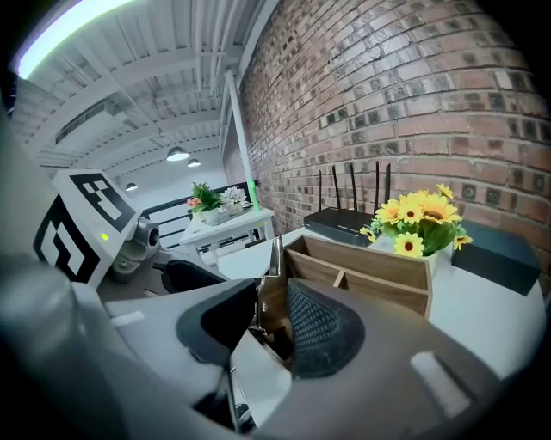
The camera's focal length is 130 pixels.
Question: distance from camera to the point at (x=223, y=130)?
(A) 290 centimetres (B) 503 centimetres
Answer: A

Question: Depth order question: does the point at (x=373, y=180) come after the point at (x=323, y=265) going away from the camera?
(A) No (B) Yes
Answer: B

Question: How far into the scene is the point at (x=191, y=161), counting from the camera?
(A) 561 centimetres (B) 378 centimetres
Answer: B

Question: Is it more than 66 centimetres from the camera to the point at (x=367, y=184)?
(A) Yes (B) No
Answer: B

Question: Quick one: depth of the point at (x=203, y=127)?
(A) 295 centimetres (B) 53 centimetres (C) 167 centimetres (D) 94 centimetres
Answer: A

